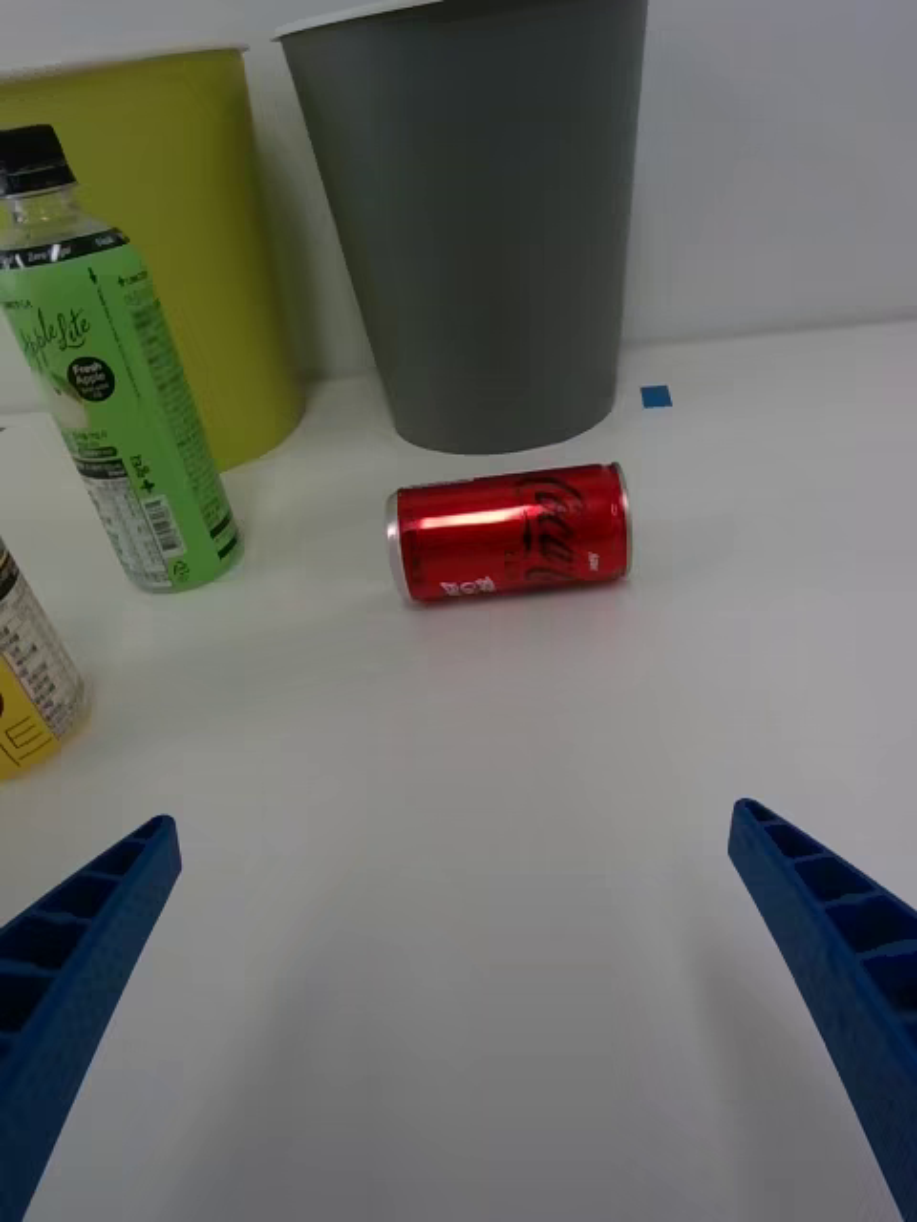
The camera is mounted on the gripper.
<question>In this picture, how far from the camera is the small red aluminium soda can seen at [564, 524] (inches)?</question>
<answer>12.6 inches.</answer>
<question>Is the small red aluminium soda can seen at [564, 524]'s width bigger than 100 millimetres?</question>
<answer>No.</answer>
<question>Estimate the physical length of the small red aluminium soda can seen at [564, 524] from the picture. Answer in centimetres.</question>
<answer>10.3 centimetres.</answer>
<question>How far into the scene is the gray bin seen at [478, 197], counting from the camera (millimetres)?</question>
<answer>379 millimetres.</answer>
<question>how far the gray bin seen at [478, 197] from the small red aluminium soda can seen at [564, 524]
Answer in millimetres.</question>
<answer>187 millimetres.</answer>
